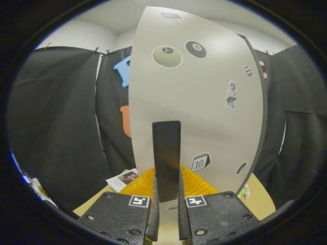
The z-distance from the camera to the surface at (81, 104) is 31.8 inches.
The z-distance from the camera to the printed paper leaflet near (123, 179) is 23.6 inches.
The z-distance from the camera to the surface at (109, 62) is 36.9 inches.
The z-distance from the camera to the surface at (127, 141) is 35.8 inches.
The z-distance from the camera to the surface at (77, 97) is 30.3 inches.
The z-distance from the camera to the surface at (98, 168) is 34.8 inches.
